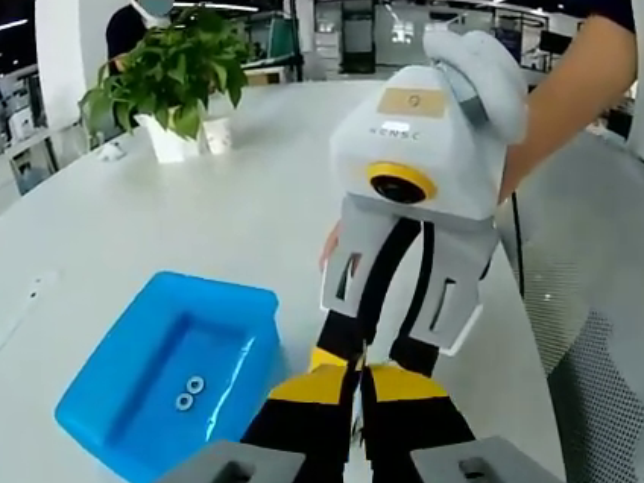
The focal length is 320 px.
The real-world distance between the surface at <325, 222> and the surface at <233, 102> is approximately 41.1cm.
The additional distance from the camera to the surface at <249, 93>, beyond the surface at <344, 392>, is 135.5cm.
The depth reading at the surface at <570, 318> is 22.3cm.
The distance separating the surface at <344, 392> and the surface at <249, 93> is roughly 160.9cm.
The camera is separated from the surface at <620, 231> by 19.6cm.
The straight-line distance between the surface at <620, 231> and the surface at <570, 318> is 9.4cm.
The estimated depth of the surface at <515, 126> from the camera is 10.0cm.
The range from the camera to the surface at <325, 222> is 40.6cm.
